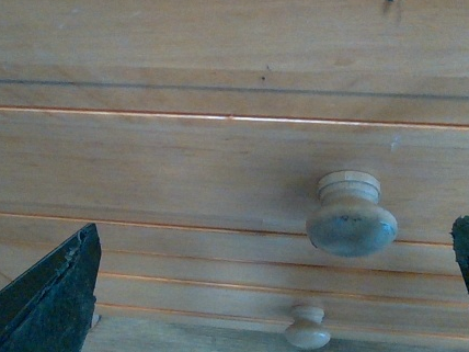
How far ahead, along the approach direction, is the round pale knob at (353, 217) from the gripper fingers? 17 mm.
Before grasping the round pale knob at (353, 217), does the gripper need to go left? No.
